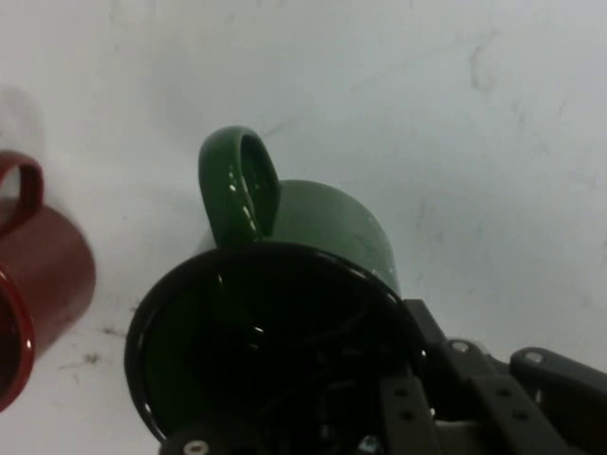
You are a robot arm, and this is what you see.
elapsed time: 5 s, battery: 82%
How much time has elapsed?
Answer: 5 s
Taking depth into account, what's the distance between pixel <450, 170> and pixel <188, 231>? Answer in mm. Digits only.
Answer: 156
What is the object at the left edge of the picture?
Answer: It is a red mug with a handle, partly cut off by the edge of the picture.
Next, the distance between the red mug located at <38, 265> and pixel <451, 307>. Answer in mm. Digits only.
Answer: 230
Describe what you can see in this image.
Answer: A green mug with a dark rim sits near the middle, seen from above, and a red mug is partly visible at the left edge. Black gripper parts with metal screws reach in from the bottom right. Everything is over a pale, slightly scuffed surface.
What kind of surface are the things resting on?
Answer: A white, scuffed surface
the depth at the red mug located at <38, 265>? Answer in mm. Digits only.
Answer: 291
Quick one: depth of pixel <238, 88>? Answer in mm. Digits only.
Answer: 319
